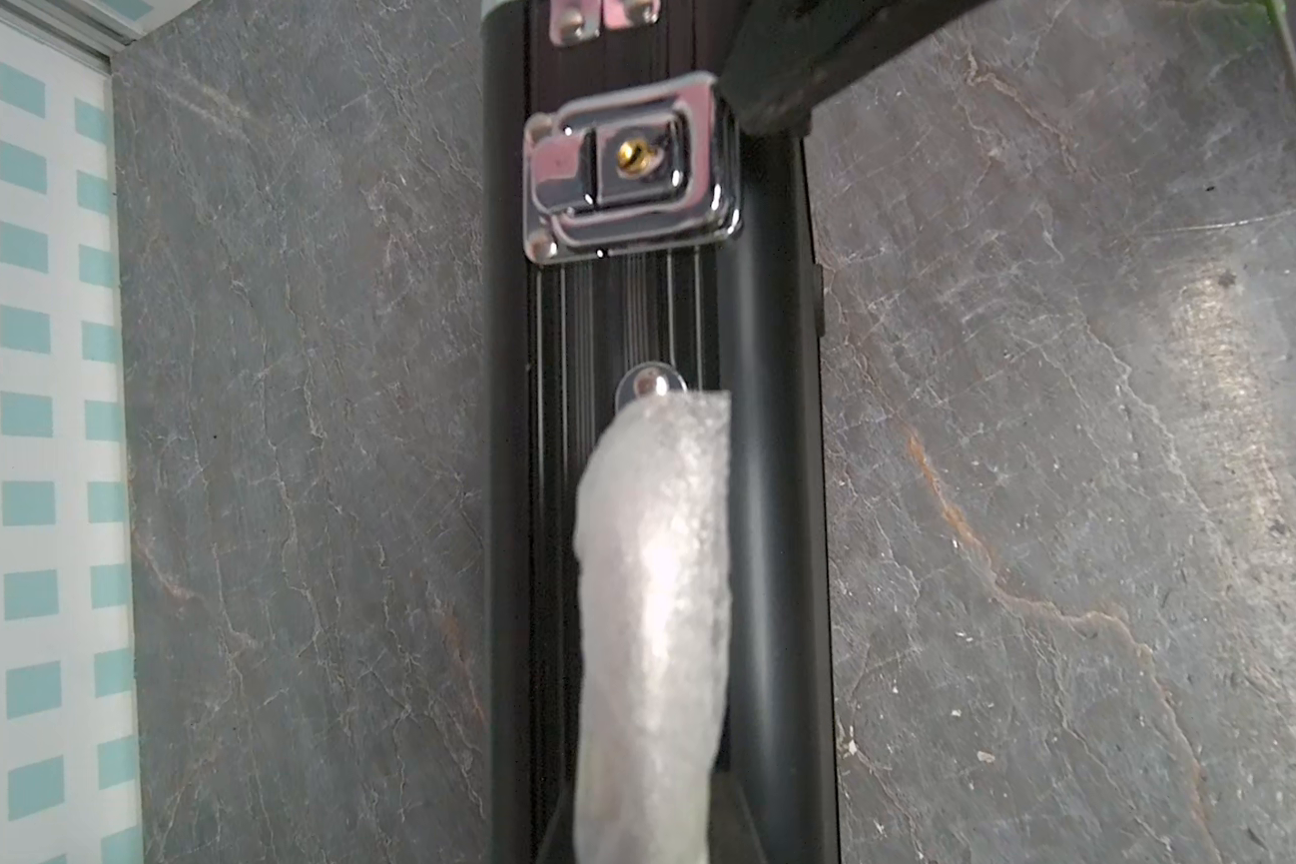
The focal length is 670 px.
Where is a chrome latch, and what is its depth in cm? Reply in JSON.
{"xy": [632, 180], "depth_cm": 11.9}
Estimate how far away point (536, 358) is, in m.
0.127
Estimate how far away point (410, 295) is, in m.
0.414
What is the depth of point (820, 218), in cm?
32.8
